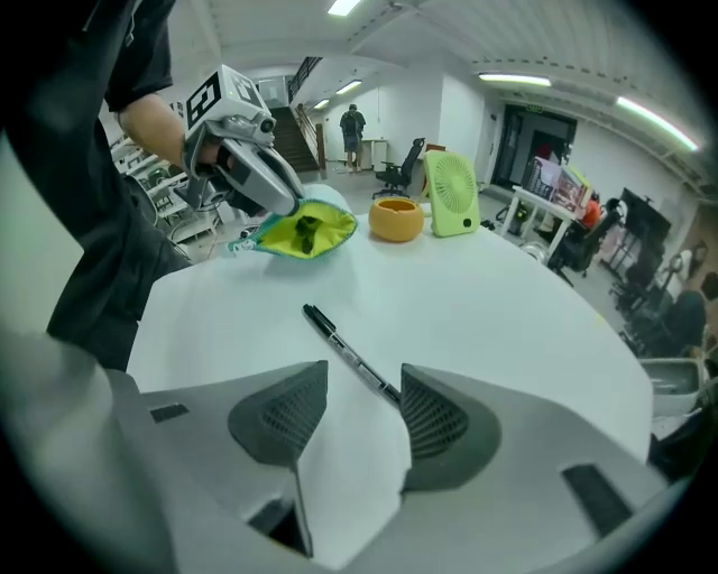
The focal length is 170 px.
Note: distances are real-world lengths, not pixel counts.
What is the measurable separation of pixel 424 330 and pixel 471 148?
422.7 cm

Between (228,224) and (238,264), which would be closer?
(238,264)

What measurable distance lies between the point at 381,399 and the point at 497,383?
106 mm

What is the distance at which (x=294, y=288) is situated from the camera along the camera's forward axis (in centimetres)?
21.0

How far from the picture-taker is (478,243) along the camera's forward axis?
0.29 metres

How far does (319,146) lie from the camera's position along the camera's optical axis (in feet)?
12.82

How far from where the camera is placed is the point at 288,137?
3520mm

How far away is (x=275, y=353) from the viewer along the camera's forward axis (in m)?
0.15

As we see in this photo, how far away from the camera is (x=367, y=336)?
0.530ft

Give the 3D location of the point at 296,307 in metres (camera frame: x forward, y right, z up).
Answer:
(0.189, -0.075, -0.026)

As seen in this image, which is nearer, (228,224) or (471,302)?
(471,302)

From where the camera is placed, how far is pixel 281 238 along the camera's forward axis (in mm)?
180

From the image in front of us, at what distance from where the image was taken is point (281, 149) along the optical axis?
360.5cm

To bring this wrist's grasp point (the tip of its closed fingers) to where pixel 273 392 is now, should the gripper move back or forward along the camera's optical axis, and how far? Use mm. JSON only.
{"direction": "back", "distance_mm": 46}

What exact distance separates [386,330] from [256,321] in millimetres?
146

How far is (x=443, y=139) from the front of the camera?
218.3 cm

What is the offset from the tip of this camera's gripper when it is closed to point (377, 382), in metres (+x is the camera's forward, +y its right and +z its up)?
(0.020, 0.020, -0.027)

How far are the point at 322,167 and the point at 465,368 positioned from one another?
17.401ft

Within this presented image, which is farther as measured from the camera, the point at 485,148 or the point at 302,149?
the point at 302,149

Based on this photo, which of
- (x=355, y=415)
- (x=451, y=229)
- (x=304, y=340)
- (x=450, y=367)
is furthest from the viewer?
(x=451, y=229)

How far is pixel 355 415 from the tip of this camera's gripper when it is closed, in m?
0.04

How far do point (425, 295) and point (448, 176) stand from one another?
243 millimetres

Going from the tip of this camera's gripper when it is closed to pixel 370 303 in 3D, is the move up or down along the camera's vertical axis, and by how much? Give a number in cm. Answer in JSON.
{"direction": "up", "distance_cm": 3.2}

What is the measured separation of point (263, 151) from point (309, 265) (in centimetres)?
15.8

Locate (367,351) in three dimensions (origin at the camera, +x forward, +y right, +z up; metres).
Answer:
(0.150, 0.005, -0.061)

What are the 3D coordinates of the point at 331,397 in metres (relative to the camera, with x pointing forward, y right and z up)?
(0.119, -0.024, -0.089)

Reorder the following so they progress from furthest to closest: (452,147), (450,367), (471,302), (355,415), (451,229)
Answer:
(452,147) → (451,229) → (471,302) → (450,367) → (355,415)
